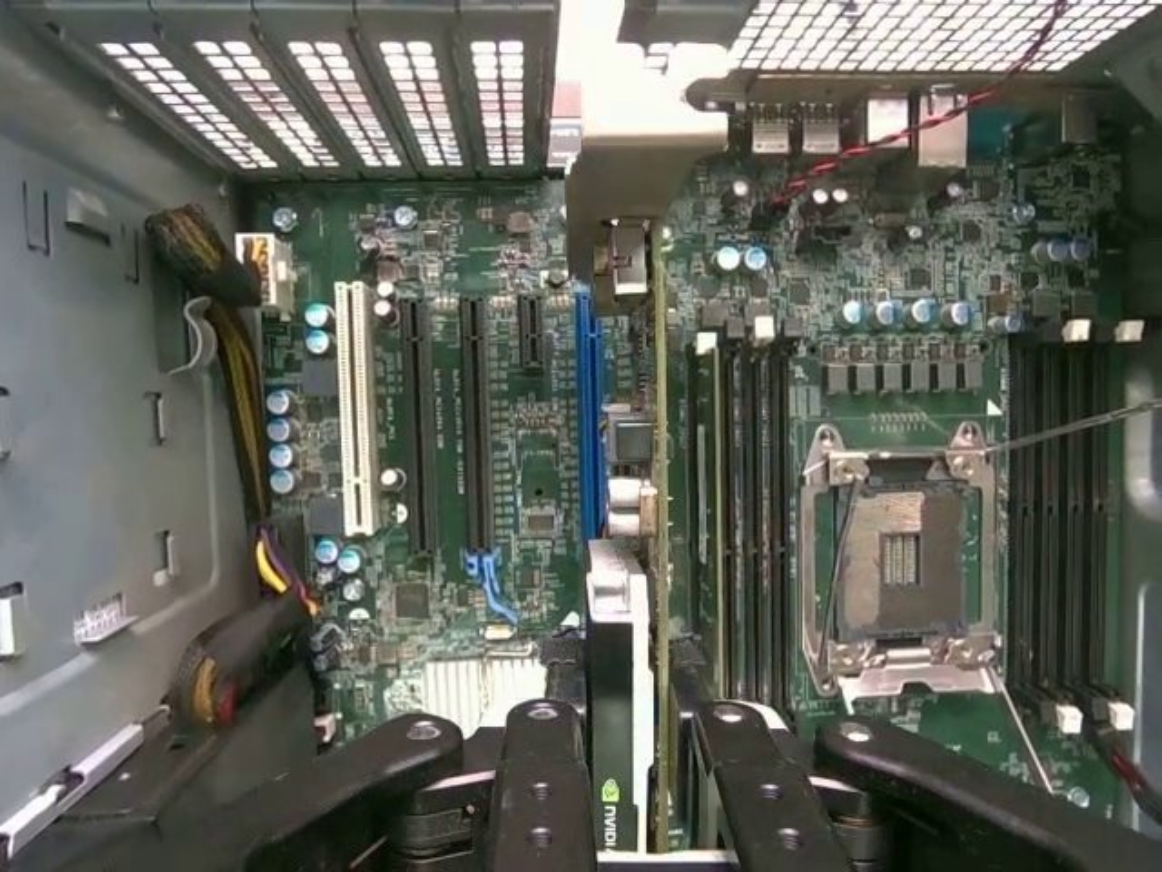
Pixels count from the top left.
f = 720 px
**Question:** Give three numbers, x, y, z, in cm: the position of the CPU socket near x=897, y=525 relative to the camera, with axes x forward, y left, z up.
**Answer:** (26.8, -12.0, -3.0)

